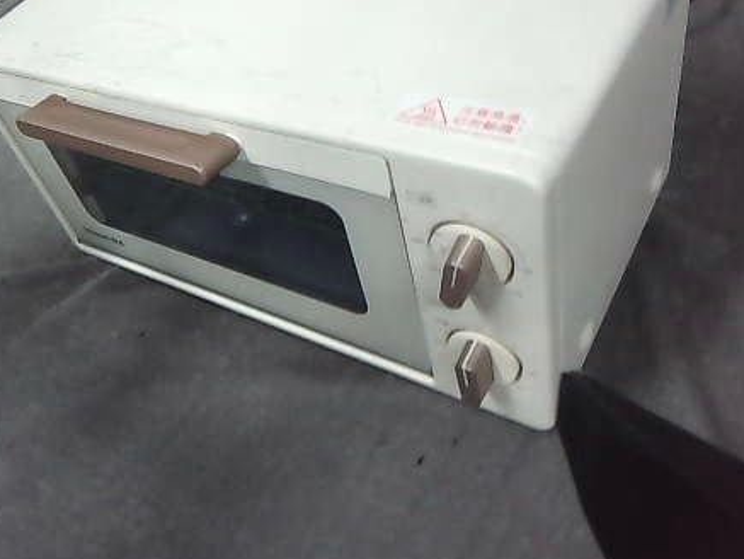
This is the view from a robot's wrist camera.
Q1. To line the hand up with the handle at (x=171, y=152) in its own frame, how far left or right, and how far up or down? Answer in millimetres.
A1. 49 millimetres left, 32 millimetres down

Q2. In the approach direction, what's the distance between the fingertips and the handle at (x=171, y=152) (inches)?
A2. 9.7 inches

